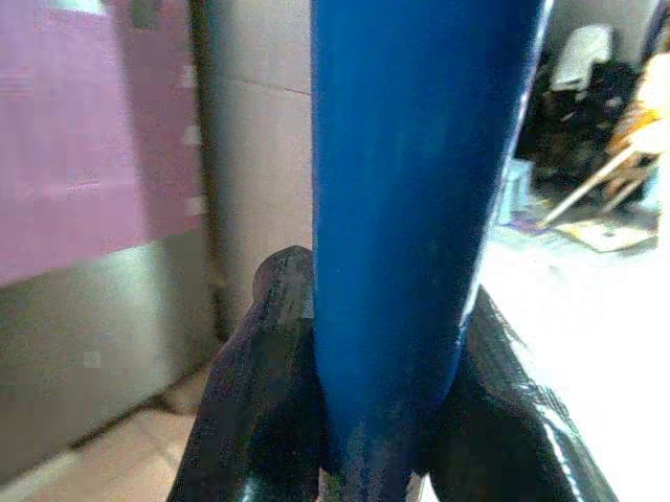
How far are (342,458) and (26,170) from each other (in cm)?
71.0

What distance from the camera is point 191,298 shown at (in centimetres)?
92.5

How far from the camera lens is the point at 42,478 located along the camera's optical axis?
0.808 meters

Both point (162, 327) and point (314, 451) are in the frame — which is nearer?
point (314, 451)

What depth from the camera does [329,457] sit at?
67mm

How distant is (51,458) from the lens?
0.808m

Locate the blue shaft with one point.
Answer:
(398,209)

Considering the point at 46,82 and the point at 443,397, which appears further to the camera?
the point at 46,82

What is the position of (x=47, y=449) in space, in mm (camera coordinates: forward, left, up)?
(785, 532, -380)

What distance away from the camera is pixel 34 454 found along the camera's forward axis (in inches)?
30.38

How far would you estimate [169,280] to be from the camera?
2.842 feet

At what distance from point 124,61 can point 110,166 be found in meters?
0.167

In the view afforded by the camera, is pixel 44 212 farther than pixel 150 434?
No

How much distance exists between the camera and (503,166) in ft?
0.199

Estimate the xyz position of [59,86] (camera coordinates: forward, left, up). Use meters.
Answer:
(0.608, 0.395, 0.224)

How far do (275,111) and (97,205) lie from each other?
352 millimetres

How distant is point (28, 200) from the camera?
2.027 feet

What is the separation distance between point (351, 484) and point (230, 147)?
0.913 metres
